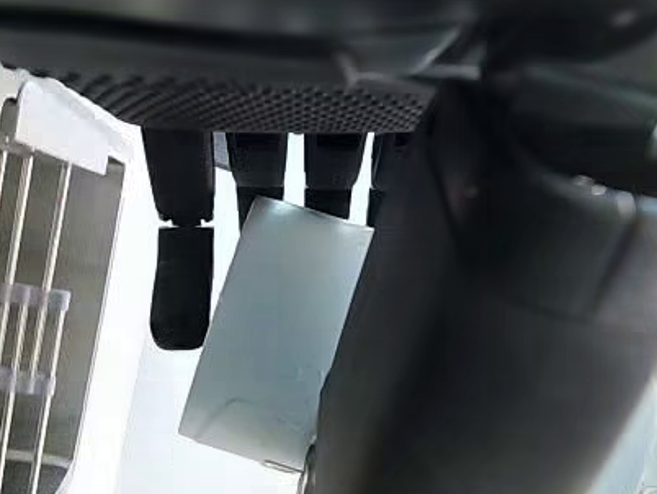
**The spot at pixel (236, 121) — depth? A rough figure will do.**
3 in

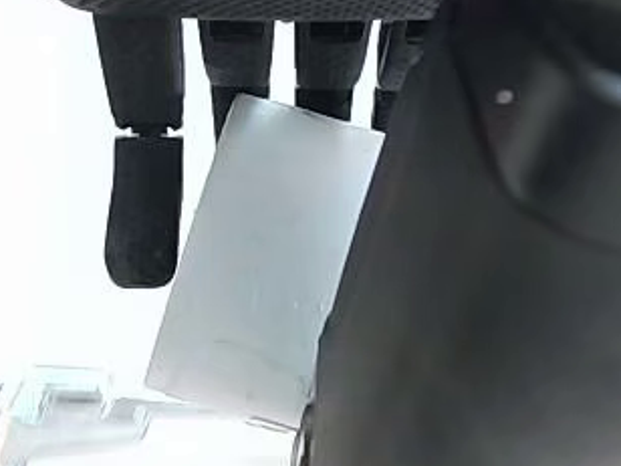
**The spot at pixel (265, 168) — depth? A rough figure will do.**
5 in

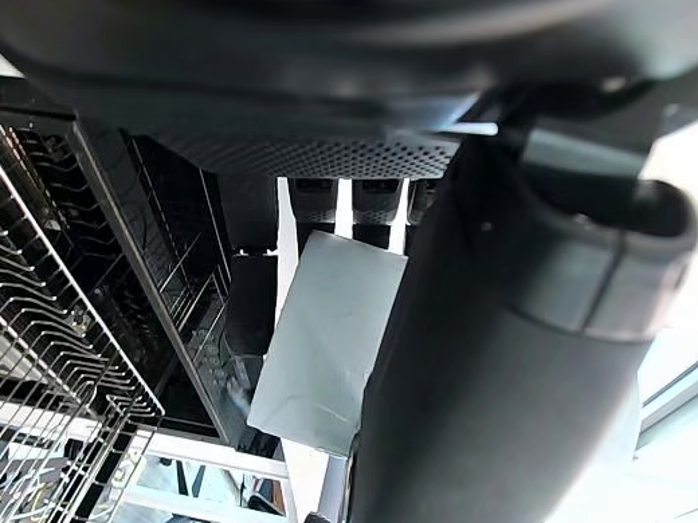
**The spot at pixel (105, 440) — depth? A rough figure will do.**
24 in

